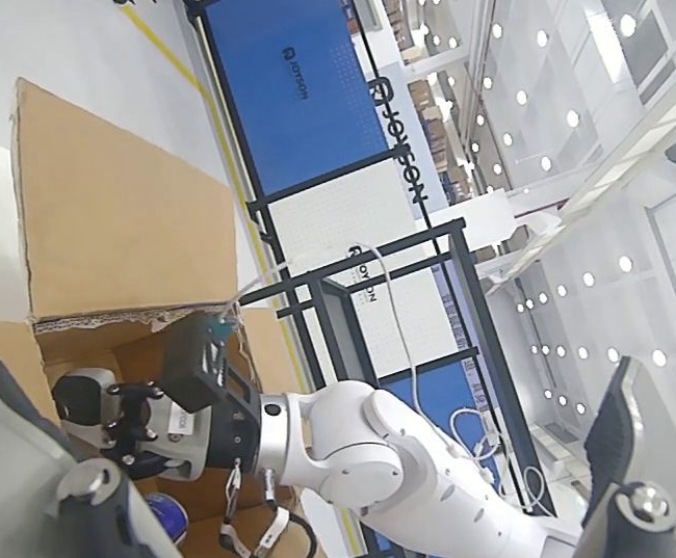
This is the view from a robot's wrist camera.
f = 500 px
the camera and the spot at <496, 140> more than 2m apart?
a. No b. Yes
b
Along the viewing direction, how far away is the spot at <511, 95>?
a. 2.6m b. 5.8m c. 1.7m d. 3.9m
b
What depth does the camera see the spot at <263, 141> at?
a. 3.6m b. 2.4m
a
